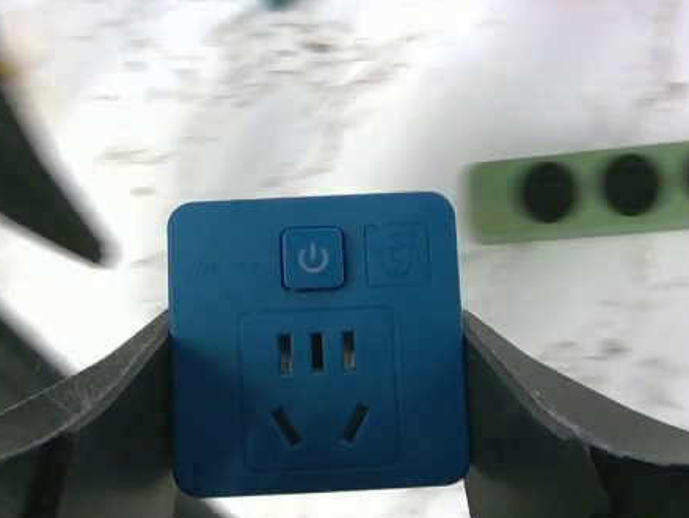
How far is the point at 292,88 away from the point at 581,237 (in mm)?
221

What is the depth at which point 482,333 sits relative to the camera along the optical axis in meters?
0.124

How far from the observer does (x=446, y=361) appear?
0.404 ft

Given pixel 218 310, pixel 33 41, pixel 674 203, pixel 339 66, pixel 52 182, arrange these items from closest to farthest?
pixel 218 310 < pixel 52 182 < pixel 674 203 < pixel 339 66 < pixel 33 41

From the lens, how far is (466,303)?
0.389 meters

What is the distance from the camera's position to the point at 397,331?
0.402ft

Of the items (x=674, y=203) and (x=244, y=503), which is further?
(x=244, y=503)

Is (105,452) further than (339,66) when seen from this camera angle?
No

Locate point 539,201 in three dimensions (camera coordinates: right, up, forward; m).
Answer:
(0.113, 0.033, 0.358)

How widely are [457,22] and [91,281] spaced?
0.323 meters

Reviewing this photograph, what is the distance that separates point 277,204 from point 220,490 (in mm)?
57

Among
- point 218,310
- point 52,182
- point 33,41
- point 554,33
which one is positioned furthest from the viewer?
point 33,41

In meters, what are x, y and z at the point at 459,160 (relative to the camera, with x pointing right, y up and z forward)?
(0.075, 0.064, 0.403)

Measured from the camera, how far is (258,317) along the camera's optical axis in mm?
122

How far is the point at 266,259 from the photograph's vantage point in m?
0.122

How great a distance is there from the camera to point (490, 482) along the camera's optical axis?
0.358 feet

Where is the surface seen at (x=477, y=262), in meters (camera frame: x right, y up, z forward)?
(0.084, -0.002, 0.390)

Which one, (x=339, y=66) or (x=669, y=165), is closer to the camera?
(x=669, y=165)

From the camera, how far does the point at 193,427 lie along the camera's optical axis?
0.121 m

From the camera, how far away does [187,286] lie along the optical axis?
122 millimetres

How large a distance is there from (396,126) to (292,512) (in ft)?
0.857

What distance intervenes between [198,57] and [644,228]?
1.091ft

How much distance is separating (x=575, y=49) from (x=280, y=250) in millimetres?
345
